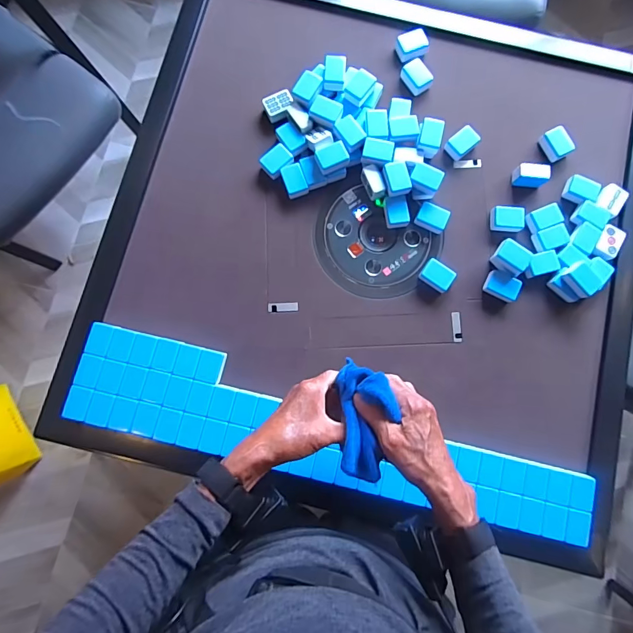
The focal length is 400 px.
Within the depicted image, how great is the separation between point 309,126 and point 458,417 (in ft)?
1.917

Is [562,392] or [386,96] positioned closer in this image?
[562,392]

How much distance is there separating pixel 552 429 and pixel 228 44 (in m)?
0.945

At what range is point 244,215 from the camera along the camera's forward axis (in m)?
0.732

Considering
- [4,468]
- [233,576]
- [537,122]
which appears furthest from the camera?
[4,468]

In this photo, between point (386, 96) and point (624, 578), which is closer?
point (386, 96)

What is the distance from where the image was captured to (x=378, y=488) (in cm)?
65.2

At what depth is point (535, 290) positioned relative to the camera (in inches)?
27.47

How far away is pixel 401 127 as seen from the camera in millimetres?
689

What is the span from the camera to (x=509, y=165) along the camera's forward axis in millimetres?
734

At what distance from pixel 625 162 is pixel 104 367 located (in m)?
1.024

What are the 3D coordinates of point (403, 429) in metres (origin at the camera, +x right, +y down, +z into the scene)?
(0.099, 0.125, 0.448)

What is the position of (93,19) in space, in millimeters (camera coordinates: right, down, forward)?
(-997, -1337, 1738)

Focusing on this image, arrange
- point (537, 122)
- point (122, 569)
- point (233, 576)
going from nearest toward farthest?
point (122, 569) < point (233, 576) < point (537, 122)

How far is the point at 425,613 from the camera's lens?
0.420m

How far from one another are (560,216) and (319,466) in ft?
2.005

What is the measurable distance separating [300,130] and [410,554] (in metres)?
0.666

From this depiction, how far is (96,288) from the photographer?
2.360ft

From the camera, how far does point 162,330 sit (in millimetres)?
727

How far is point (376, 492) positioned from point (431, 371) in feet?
0.715

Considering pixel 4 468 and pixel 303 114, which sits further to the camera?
pixel 4 468

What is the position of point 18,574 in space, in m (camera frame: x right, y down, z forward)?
(-1.044, 0.900, 1.511)

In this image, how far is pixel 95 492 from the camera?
5.060ft
